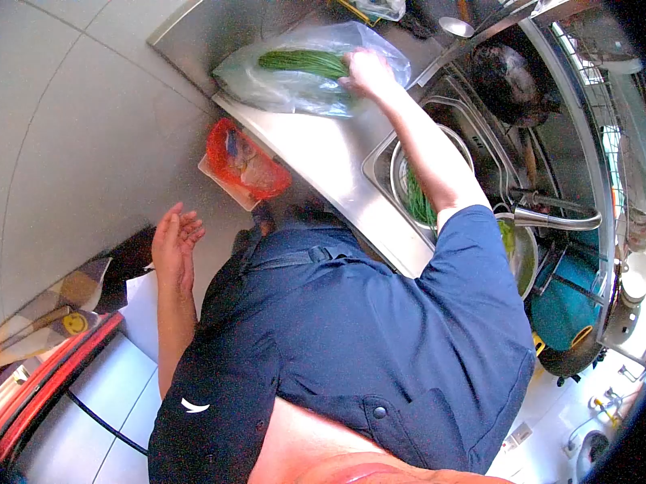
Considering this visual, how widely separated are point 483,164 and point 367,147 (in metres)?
0.453

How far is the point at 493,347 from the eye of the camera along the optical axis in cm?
15.7

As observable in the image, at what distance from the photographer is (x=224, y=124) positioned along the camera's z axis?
584mm

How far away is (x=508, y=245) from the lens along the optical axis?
2.367ft

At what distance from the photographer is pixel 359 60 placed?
1.153 feet

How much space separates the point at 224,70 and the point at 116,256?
599 mm

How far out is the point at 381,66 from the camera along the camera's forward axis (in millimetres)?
348

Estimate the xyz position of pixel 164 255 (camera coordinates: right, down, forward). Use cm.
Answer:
(-25.5, 2.6, 34.4)

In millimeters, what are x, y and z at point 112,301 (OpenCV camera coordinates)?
(-665, 207, 568)

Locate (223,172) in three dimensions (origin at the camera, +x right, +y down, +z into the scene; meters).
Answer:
(-0.289, -0.202, 0.666)

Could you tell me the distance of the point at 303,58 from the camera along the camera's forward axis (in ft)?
1.341

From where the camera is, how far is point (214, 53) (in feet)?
1.213

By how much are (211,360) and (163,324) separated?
0.183m

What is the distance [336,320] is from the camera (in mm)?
235

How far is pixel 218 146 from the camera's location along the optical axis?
2.033 feet
